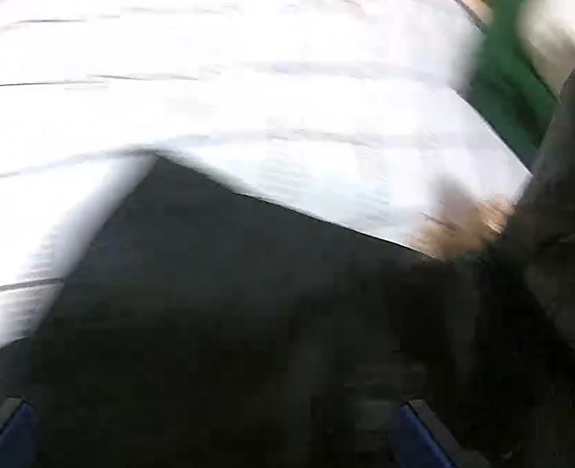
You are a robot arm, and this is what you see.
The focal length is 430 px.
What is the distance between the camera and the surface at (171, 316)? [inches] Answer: 6.8 in
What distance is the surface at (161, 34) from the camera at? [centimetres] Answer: 22.0 cm
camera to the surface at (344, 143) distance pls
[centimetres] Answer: 25.2 cm
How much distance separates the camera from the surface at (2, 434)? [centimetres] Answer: 7.3 cm
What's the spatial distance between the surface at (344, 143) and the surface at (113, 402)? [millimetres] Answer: 188 mm
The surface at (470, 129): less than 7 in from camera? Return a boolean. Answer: false
